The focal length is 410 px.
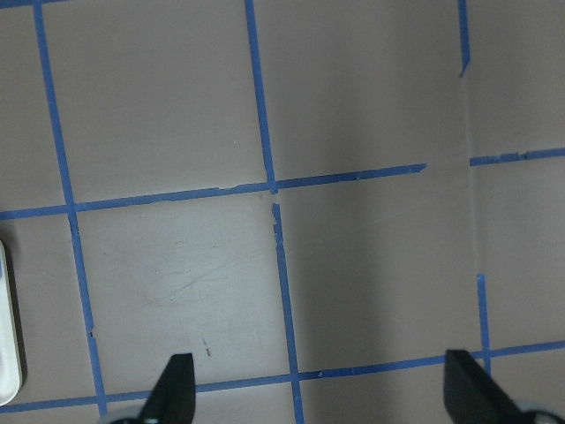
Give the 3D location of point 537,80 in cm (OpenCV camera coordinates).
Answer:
(29.7, -15.6, 48.0)

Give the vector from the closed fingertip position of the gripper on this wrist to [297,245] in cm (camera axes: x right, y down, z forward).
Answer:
(0.2, -2.0, 33.3)

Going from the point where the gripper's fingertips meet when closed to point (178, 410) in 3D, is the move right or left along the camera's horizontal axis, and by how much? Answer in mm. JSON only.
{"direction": "left", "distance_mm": 45}

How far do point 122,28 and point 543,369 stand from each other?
0.655 metres

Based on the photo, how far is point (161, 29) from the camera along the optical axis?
468 mm

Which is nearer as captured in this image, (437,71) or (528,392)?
(437,71)

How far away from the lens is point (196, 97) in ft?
1.560

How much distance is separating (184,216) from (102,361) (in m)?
0.207

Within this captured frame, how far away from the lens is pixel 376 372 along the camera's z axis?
0.509 metres

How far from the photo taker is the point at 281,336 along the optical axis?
50.3 cm

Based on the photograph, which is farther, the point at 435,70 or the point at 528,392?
the point at 528,392

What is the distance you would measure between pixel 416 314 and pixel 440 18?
35.0 cm

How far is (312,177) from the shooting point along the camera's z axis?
48.6 centimetres

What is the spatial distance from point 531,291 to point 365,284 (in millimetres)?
207

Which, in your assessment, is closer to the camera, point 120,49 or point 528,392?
point 120,49

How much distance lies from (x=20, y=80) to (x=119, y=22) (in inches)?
5.24

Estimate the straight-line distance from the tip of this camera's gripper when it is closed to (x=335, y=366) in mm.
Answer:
375

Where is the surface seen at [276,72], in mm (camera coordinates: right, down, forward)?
(-10, -163, 474)

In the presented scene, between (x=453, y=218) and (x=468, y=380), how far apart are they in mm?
399

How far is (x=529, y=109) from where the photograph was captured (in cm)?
48.3

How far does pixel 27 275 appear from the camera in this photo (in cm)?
49.1

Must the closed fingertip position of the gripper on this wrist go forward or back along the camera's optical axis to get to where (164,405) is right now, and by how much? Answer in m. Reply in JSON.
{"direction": "back", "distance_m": 0.047}

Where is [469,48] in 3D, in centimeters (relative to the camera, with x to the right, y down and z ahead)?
(21.4, -19.3, 47.6)

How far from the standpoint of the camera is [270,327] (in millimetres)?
502

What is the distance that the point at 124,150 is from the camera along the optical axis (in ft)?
1.574
